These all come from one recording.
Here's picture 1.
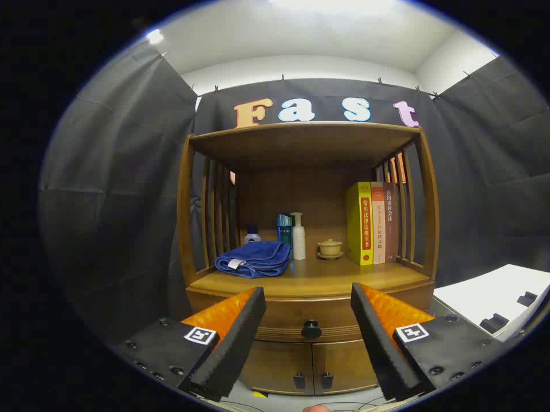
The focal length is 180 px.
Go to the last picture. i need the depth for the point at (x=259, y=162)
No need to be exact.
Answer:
~632 mm
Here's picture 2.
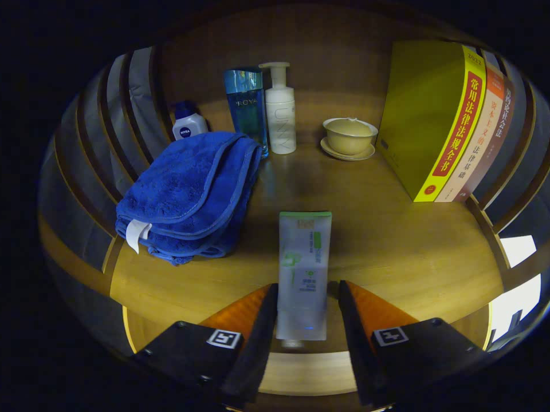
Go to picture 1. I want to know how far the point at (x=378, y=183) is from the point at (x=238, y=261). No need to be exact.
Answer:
~481 mm
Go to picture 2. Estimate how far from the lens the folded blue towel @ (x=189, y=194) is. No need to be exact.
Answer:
~182 mm
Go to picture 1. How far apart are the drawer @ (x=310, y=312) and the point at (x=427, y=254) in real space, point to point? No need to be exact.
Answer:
~307 mm
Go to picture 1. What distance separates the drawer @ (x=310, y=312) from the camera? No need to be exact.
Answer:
~309 mm
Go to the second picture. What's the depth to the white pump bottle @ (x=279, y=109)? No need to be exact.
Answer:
~247 mm
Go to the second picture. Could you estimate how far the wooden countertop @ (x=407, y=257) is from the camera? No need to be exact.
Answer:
~158 mm
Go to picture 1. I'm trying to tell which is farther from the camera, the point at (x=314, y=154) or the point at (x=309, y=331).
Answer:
the point at (x=314, y=154)
